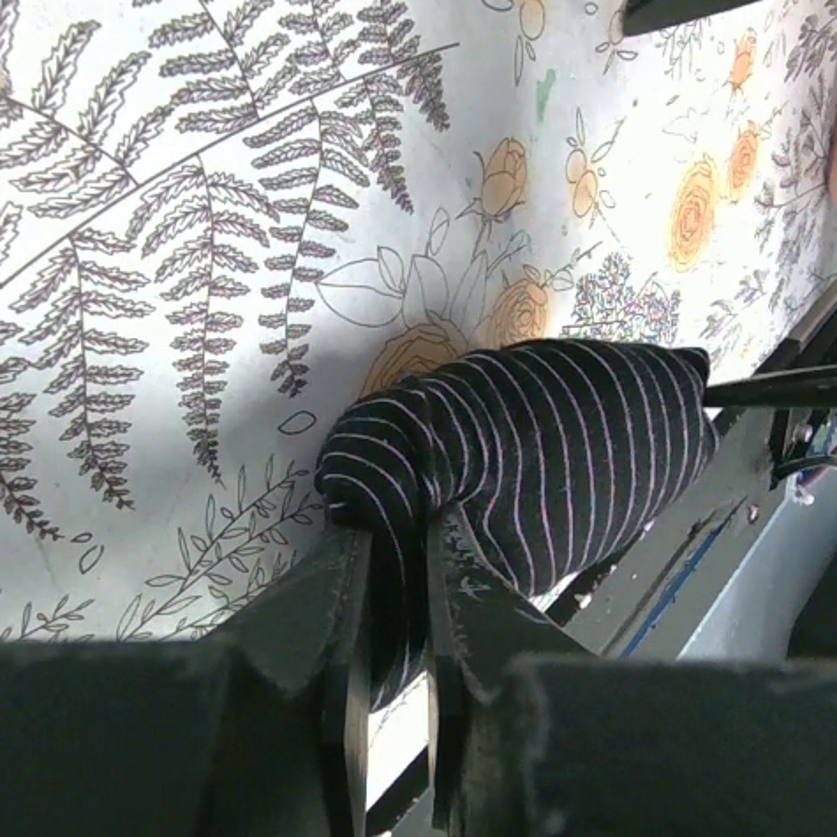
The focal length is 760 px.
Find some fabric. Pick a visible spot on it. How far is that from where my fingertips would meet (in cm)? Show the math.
Where the fingertips would meet: at (397, 517), depth ~ 14.9 cm
Fabric: at (552, 432), depth ~ 14.9 cm
Ahead = object depth - fingertip depth = 14.9 - 14.9 = 0.0 cm
Right of the fingertips ~ 3.0 cm
Down from the fingertips ~ -1.7 cm
Distance = sqrt(ahead**2 + right**2 + down**2) = sqrt(0.0**2 + 3.0**2 + (-1.7)**2) = 3.4 cm
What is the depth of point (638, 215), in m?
0.23
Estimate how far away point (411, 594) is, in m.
0.13
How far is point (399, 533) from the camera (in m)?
0.13
